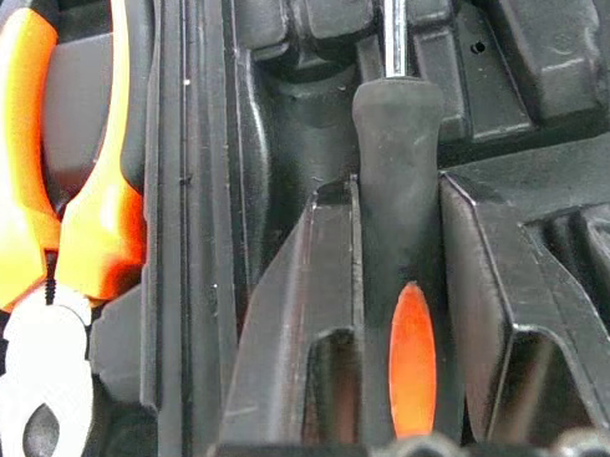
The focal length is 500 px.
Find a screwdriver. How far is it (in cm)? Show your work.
Position in the image: (398, 107)
Opposite edges: (360, 153), (436, 153)
Size in pixels = 436 - 360 = 76 px
Real size ≈ 1.4 cm
Distance = focal length × real size / size in pixels = 500 × 1.4 / 76 = 9.2 cm
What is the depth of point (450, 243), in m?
0.087
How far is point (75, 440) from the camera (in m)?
0.097
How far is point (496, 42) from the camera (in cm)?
11.9
